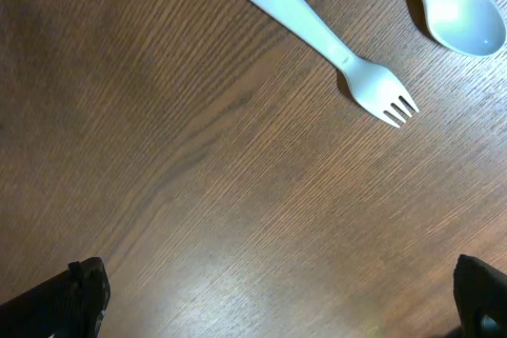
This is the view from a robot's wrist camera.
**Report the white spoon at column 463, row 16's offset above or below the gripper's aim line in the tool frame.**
6.1 centimeters up

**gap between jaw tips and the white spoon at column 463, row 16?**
17.6 centimeters

